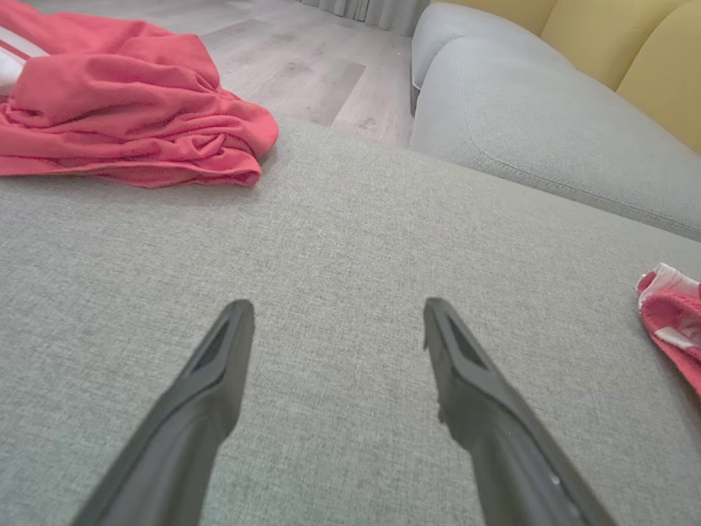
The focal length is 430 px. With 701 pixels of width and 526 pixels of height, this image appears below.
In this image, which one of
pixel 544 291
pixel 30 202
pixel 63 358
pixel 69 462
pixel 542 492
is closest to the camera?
pixel 542 492

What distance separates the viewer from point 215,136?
26.0 centimetres

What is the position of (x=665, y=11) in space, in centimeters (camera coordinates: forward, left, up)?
(136.3, -99.1, 79.2)

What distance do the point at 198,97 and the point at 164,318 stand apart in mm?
144

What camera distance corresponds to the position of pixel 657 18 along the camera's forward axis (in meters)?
1.377

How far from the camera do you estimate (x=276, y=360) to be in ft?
0.578

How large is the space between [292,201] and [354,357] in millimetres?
121

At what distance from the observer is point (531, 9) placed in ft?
7.849

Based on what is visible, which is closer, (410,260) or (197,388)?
(197,388)

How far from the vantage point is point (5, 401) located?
0.457 feet

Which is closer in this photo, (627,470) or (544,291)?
(627,470)

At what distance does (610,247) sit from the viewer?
33.5cm

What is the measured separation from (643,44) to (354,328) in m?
1.686

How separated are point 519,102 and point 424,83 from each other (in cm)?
67.2

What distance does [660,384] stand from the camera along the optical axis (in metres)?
0.219

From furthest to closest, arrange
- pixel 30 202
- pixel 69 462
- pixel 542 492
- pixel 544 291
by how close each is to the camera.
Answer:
1. pixel 544 291
2. pixel 30 202
3. pixel 69 462
4. pixel 542 492

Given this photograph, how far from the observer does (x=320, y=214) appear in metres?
0.265

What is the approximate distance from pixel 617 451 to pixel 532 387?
42mm

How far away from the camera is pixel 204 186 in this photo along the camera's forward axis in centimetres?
26.1

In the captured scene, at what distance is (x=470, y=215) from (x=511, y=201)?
0.234ft

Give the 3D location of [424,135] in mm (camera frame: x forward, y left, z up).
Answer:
(914, -155, 267)

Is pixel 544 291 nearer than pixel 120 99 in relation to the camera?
No

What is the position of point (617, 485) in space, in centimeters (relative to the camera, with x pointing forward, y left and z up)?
(17.0, -10.8, -9.0)
